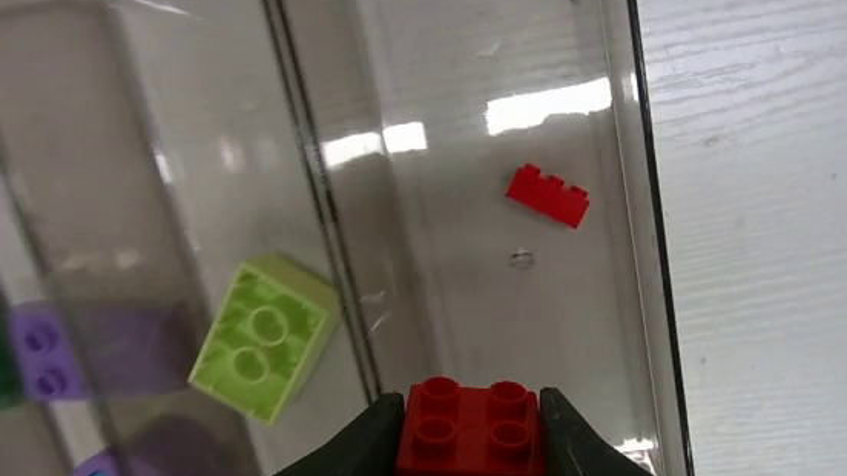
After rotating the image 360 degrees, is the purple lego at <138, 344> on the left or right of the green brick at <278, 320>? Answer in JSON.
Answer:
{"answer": "left"}
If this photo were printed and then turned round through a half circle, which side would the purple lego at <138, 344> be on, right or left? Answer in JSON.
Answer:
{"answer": "right"}
